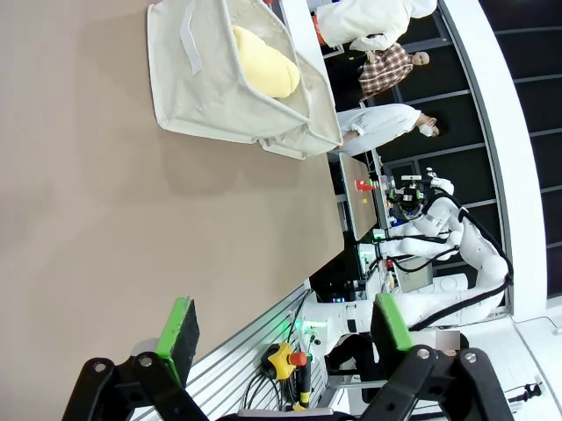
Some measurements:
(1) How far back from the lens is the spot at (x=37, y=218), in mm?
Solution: 224 millimeters from the camera.
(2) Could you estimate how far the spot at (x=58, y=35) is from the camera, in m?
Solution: 0.248 meters, roughly.
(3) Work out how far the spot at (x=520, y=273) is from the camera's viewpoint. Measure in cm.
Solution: It's roughly 313.8 centimeters from the lens.
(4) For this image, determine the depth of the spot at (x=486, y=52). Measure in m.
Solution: Maybe 3.159 meters.
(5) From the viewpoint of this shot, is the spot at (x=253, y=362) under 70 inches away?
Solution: Yes.
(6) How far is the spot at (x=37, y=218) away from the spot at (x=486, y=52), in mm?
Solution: About 4674 millimeters, straight-line.
